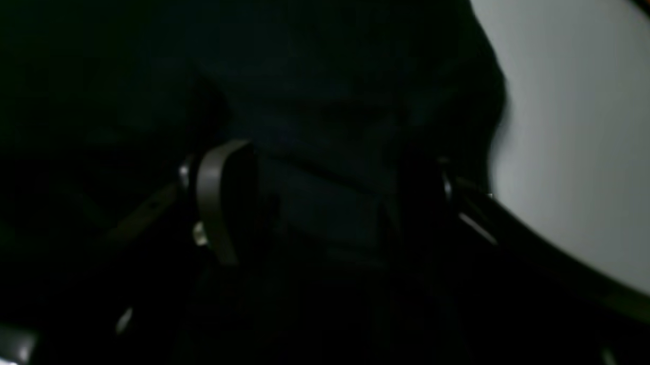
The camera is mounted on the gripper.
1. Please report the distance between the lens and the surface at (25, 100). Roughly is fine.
~16 centimetres
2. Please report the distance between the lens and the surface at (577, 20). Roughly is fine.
~26 centimetres
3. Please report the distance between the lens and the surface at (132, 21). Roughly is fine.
~18 centimetres
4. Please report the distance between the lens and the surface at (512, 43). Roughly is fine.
~24 centimetres
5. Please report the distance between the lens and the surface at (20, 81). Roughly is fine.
~16 centimetres
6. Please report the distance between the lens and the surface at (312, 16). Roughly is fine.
~20 centimetres
